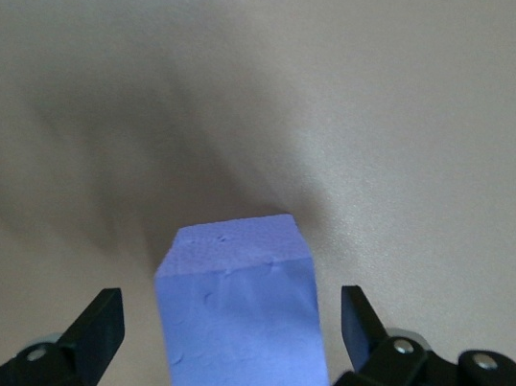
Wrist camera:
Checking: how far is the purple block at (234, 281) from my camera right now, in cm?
13.0
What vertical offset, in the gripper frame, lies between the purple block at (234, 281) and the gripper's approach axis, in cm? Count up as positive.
+2.0
